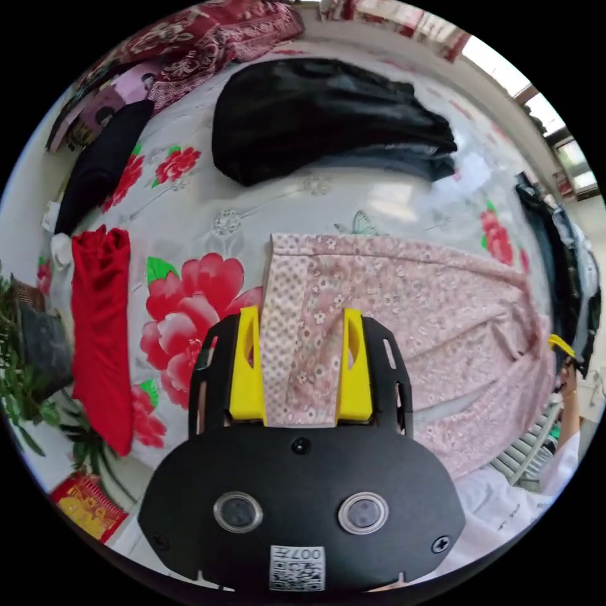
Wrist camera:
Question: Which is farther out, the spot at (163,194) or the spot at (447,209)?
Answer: The spot at (447,209)

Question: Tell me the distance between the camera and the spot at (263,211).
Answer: Around 17.2 centimetres

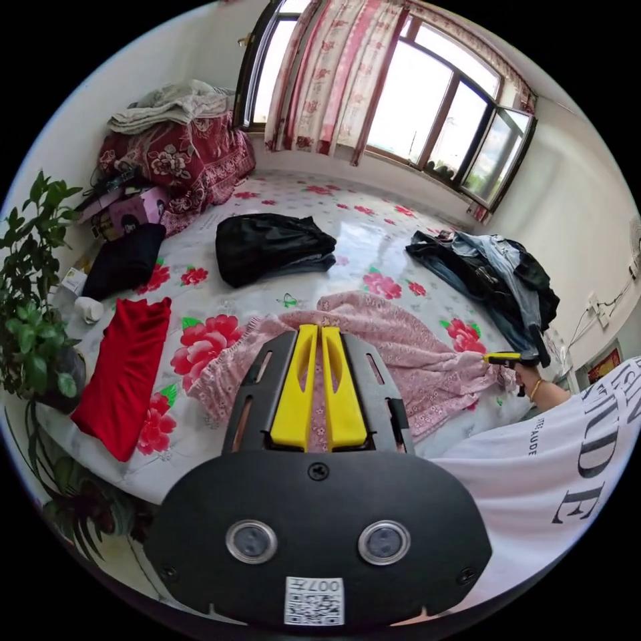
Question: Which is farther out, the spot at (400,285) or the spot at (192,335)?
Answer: The spot at (400,285)

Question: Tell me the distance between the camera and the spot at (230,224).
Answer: Around 48.8 centimetres

